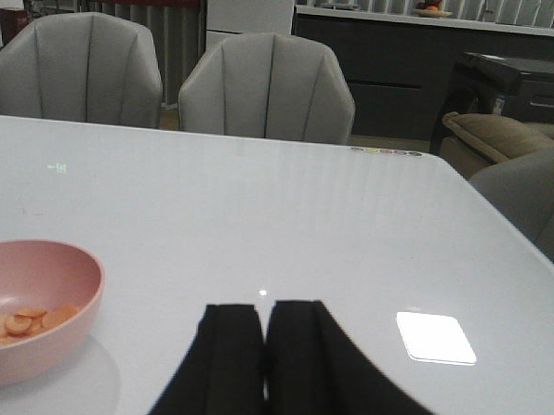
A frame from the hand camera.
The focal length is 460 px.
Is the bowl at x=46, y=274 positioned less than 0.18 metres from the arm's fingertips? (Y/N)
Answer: N.
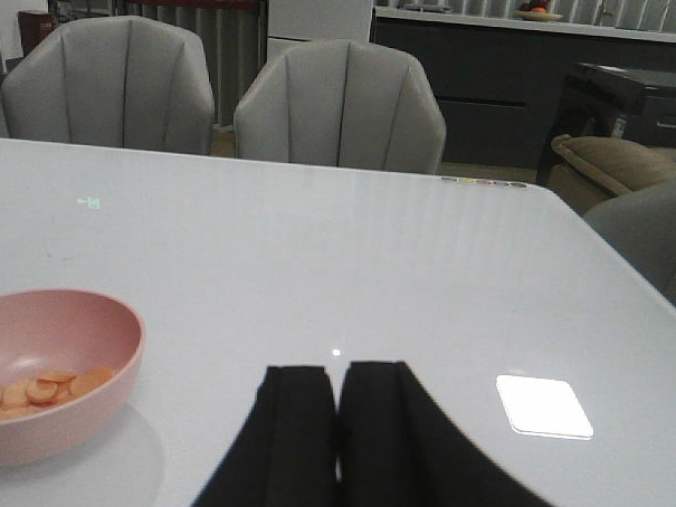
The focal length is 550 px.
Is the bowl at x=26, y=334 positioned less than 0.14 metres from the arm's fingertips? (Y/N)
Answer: N.
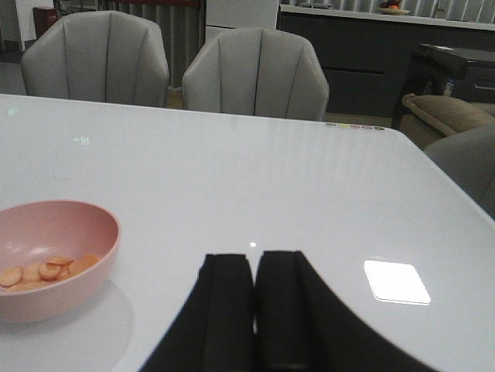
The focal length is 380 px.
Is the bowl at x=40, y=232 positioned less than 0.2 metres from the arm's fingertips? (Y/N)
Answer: N.
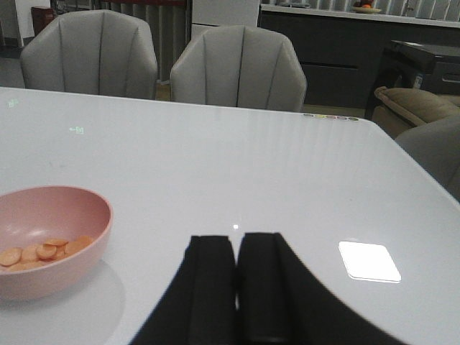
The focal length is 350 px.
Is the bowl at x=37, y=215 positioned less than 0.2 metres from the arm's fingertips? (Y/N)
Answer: N.
